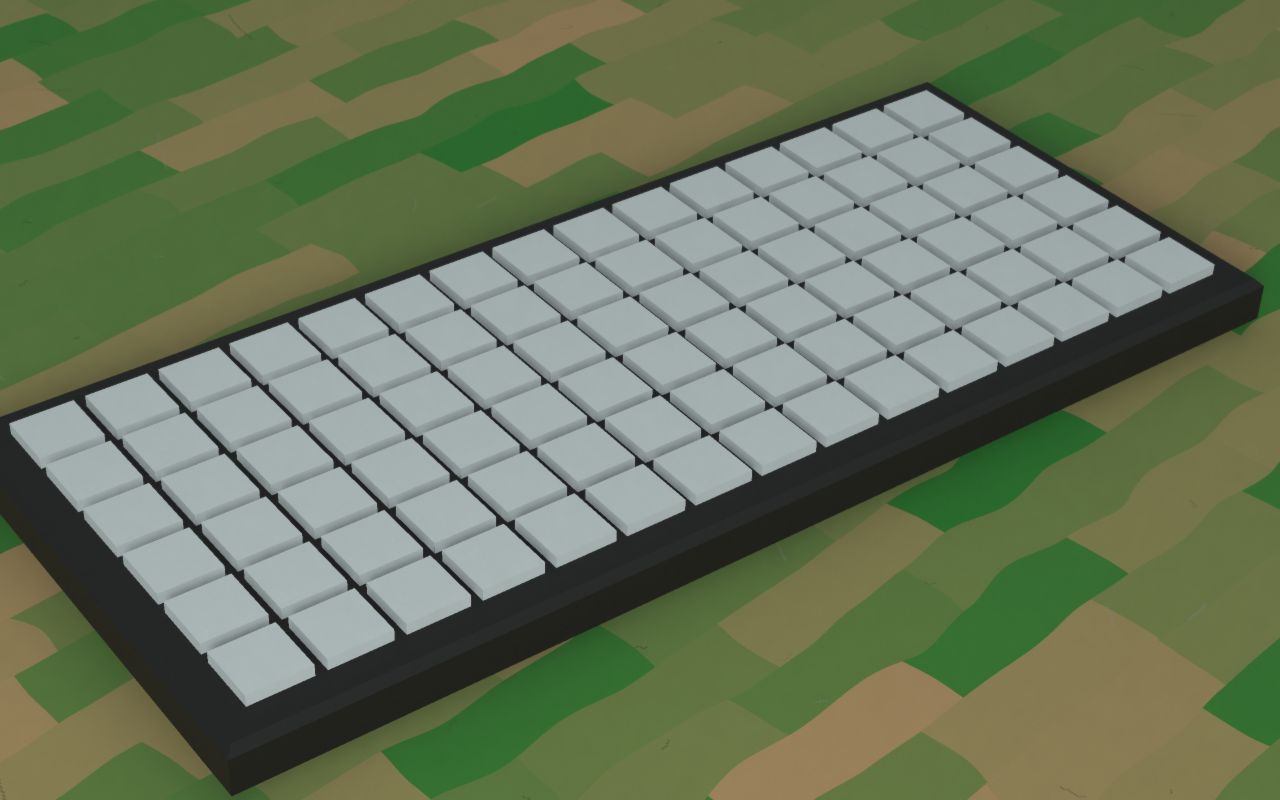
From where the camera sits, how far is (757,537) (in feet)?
1.803

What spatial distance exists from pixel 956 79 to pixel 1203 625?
25.0 centimetres

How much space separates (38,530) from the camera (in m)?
0.536

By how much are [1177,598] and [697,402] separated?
119 millimetres

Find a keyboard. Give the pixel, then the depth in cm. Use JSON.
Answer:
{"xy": [583, 417], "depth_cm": 56.7}

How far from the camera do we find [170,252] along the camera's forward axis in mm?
651

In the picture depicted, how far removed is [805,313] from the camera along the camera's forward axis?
1.981ft

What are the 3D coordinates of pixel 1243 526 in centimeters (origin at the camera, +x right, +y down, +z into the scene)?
(14.1, 2.9, 56.7)

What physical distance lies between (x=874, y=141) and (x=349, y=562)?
0.736ft

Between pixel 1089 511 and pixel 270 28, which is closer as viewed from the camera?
pixel 1089 511

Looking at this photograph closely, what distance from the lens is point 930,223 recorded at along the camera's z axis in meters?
0.640

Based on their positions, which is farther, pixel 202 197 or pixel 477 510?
pixel 202 197

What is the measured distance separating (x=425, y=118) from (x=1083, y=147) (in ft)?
0.630

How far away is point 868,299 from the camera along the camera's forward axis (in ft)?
2.000

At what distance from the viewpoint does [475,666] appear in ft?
1.680

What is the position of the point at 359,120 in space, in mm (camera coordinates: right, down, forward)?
(-82, -82, 710)

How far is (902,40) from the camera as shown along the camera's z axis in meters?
0.758

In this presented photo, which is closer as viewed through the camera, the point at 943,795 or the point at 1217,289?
the point at 943,795
